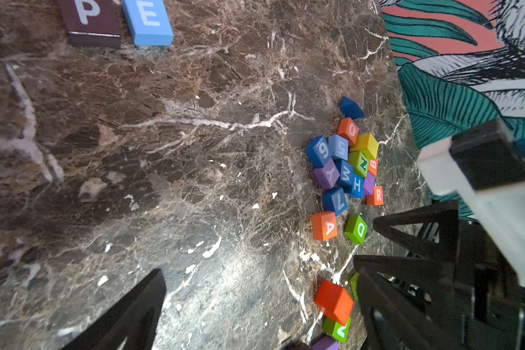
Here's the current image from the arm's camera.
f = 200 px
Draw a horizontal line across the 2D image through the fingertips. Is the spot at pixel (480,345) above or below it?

below

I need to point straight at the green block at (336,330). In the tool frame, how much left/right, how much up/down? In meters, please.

0.092 meters to the right, 0.190 meters down

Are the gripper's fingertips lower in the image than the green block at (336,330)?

no

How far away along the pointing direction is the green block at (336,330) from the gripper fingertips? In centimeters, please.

approx. 7.0 centimeters

